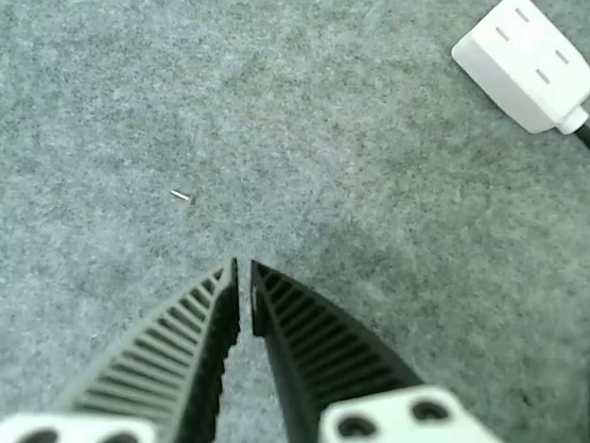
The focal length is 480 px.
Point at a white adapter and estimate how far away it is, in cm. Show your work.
Location: (516, 54)
Edges: (481, 20), (584, 122)
Size in pixels = √((584 - 481)² + (122 - 20)²) = 145 px
Actual size ≈ 5.0 cm
Depth = focal length × actual size / size in pixels = 480 × 5.0 / 145 = 16.6 cm
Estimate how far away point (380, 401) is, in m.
0.075
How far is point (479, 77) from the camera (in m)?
0.172
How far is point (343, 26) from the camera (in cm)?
17.9
